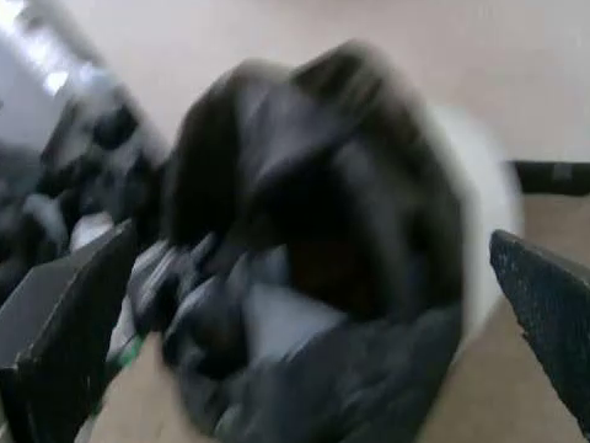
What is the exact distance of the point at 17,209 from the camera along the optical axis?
0.832m

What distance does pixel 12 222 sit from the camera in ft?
2.720

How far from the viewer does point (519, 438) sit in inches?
20.70

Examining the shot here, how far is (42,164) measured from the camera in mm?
1045

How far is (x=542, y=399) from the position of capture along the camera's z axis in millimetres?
533
